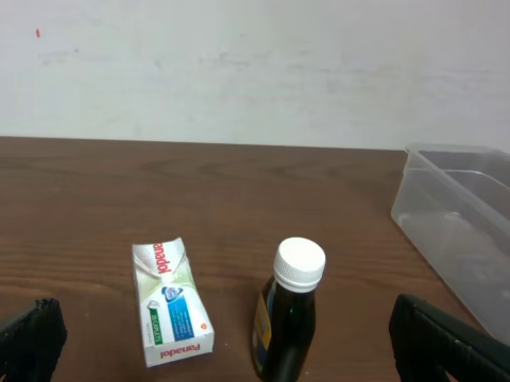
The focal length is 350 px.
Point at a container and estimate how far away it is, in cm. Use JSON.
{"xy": [475, 208], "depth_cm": 30.8}
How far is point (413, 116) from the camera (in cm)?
62.1
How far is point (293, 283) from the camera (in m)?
0.20
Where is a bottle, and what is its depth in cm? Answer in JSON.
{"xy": [284, 327], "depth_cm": 22.0}
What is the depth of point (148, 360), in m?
0.24
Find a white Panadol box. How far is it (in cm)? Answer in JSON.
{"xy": [177, 332], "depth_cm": 24.8}
